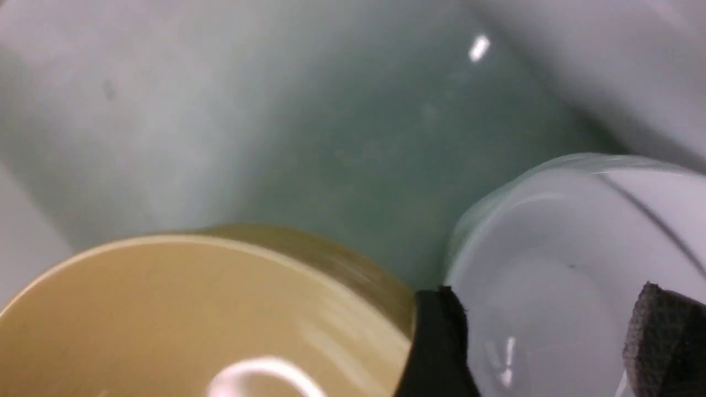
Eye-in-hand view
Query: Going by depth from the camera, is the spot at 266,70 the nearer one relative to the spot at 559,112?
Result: nope
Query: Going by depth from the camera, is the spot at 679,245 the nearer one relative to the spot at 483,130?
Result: yep
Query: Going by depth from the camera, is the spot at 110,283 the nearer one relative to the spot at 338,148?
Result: yep
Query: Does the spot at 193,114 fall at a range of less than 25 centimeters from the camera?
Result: nope
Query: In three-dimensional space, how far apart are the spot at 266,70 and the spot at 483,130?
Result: about 14.7 centimeters
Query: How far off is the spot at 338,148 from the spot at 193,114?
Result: about 10.9 centimeters
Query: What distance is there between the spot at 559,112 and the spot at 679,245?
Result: about 10.9 centimeters
